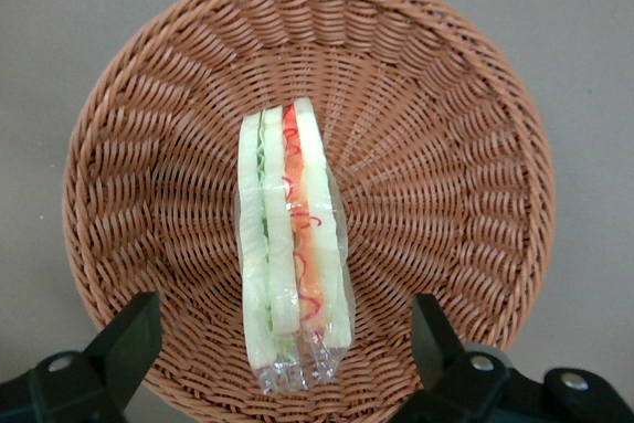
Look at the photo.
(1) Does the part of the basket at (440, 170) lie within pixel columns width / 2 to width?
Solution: yes
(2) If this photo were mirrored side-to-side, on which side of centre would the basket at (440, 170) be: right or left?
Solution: left
